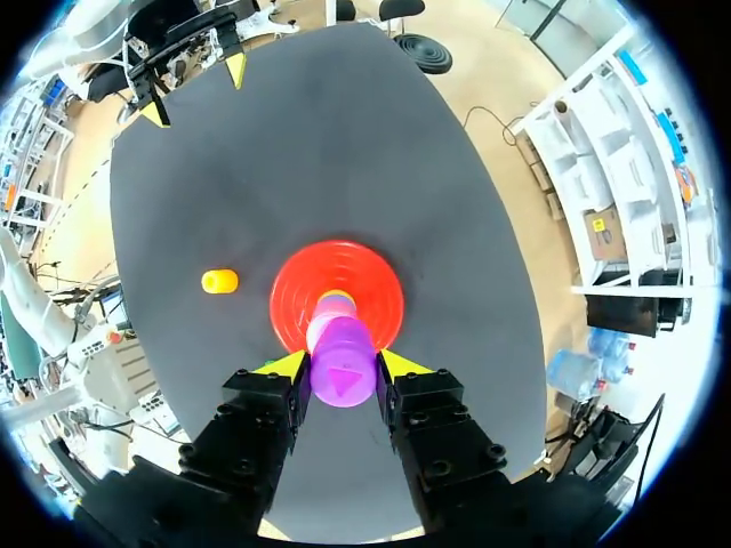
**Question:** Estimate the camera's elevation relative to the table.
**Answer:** 12.3 inches

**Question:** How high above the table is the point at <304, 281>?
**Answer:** 0.9 inches

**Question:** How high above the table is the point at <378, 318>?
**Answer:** 0.8 inches

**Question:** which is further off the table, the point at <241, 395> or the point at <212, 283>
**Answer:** The point at <241, 395>

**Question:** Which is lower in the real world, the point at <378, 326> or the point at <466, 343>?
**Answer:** The point at <466, 343>

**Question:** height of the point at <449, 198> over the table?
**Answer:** 0.0 inches

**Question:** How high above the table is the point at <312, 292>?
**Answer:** 0.9 inches

